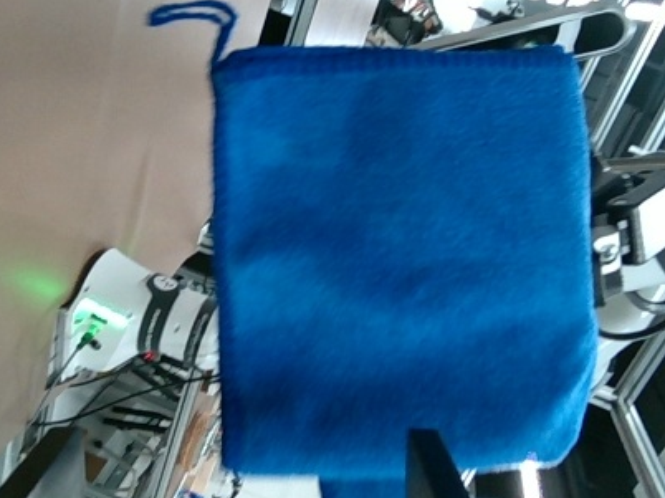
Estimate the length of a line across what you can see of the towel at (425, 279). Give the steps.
Physical span ≈ 10.5 cm
Edges: (218, 288), (591, 273)
Span in pixels = √((591 − 218)² + (288 − 273)²) = 373 px
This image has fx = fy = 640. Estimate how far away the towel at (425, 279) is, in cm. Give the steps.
Depth = focal length × physical span / span in pixels = 640 × 10.5 / 373 = 18.0 cm
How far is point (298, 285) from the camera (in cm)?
17.2
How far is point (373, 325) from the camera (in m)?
0.174
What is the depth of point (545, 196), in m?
0.180
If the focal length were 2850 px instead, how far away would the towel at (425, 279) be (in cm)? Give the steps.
Depth = focal length × physical span / span in pixels = 2850 × 10.5 / 373 = 80.2 cm
